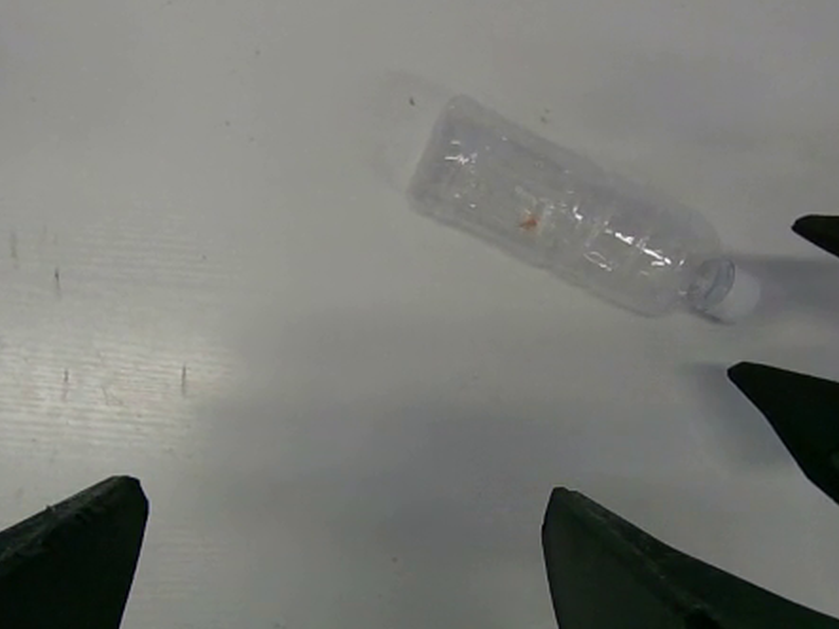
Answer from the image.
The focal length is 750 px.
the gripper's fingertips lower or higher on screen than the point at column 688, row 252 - Lower.
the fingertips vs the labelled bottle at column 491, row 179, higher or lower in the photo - Lower.
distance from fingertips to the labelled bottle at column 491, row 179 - 339 millimeters.
